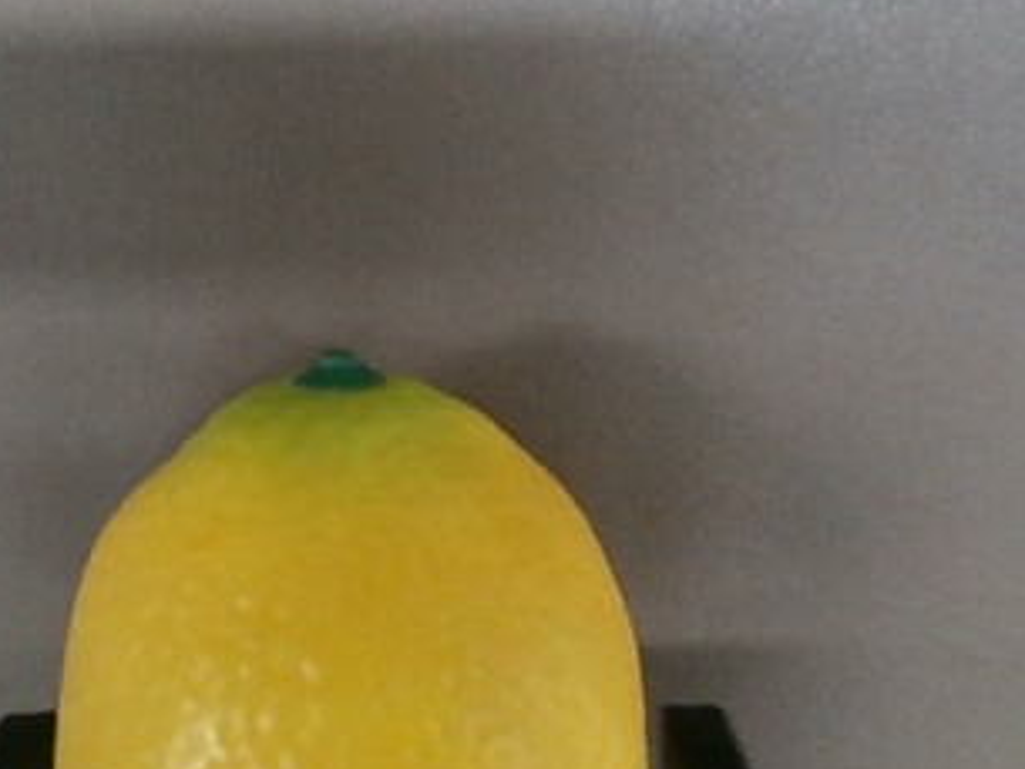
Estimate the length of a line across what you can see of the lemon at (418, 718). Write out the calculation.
Actual size ≈ 5.7 cm
Edge pixels: (58, 718), (643, 718)
Size in pixels = 643 - 58 = 585 px
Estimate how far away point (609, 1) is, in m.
0.147
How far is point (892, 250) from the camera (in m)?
0.152
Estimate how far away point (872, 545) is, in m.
0.160
